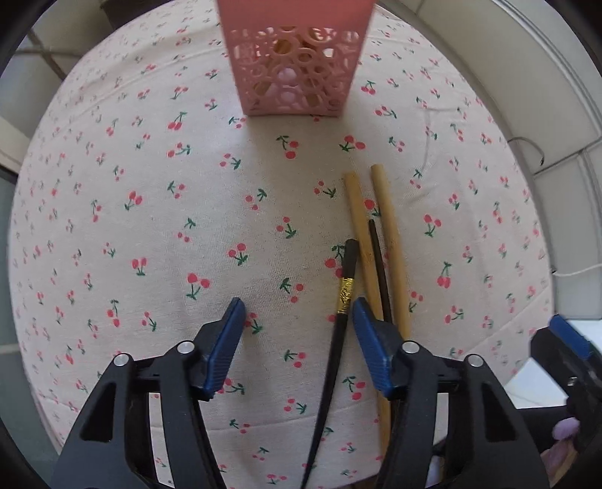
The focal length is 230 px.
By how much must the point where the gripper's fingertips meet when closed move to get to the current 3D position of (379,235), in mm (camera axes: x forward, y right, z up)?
(2, 46, 41)

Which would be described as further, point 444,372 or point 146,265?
point 146,265

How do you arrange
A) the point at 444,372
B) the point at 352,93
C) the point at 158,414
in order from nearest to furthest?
the point at 444,372 < the point at 158,414 < the point at 352,93

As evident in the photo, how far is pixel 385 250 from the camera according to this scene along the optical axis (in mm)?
131

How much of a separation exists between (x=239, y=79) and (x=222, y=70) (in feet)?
0.24

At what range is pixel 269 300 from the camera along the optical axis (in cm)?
12.4

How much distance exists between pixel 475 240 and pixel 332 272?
11.6cm

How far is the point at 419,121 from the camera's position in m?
0.15

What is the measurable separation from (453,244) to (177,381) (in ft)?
0.56

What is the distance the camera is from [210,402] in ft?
0.36

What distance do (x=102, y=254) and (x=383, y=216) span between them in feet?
0.62

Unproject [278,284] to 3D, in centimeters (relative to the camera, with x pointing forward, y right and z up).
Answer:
(12.5, -1.2, -2.1)

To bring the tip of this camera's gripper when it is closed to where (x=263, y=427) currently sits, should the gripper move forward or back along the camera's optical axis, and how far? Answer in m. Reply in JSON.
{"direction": "back", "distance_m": 0.019}

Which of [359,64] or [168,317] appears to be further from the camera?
[359,64]

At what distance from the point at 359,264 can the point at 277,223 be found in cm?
5.2

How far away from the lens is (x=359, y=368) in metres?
0.12

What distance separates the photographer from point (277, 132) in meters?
0.14

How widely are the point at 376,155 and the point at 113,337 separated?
0.721 feet

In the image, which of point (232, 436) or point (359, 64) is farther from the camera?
point (359, 64)

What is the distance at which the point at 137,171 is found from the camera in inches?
5.07

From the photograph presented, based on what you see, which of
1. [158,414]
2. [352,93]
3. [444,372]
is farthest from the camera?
[352,93]

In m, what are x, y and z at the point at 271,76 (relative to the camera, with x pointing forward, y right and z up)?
(0.104, -0.017, 0.095)

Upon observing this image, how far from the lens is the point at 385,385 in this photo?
64 mm

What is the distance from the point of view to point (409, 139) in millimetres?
146

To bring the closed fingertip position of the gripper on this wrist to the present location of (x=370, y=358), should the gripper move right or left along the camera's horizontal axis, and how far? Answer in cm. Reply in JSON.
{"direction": "right", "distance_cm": 2.9}

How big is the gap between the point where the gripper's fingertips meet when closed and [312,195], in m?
0.07

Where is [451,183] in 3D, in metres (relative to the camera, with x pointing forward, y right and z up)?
(0.143, 0.113, 0.047)
